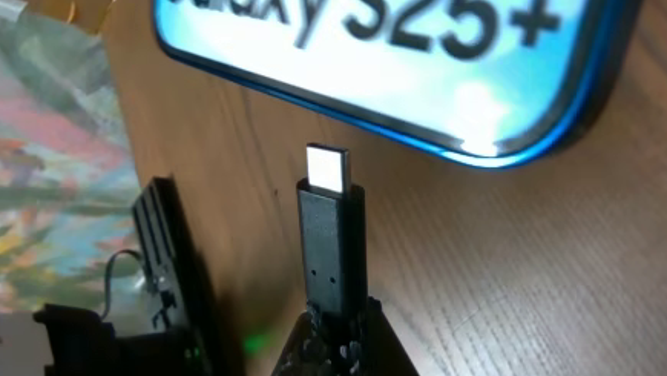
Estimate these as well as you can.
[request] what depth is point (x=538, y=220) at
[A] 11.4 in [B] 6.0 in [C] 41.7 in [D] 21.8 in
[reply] A
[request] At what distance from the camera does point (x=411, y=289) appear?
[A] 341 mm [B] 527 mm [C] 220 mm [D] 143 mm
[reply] A
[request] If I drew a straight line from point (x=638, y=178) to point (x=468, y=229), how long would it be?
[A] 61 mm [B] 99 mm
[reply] B
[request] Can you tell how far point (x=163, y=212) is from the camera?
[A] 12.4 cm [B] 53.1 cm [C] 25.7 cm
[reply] B
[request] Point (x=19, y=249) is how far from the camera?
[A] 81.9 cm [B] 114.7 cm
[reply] B
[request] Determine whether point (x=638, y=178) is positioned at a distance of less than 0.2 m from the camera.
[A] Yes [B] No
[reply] B
